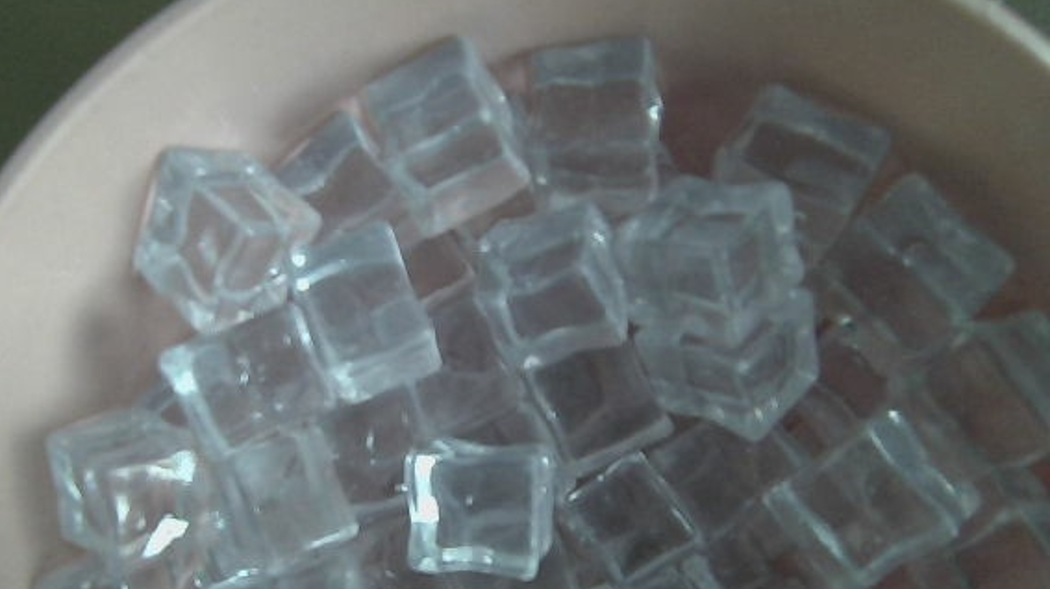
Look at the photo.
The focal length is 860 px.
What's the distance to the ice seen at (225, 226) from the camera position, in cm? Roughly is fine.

It's roughly 14 centimeters from the lens.

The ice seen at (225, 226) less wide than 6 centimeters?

yes

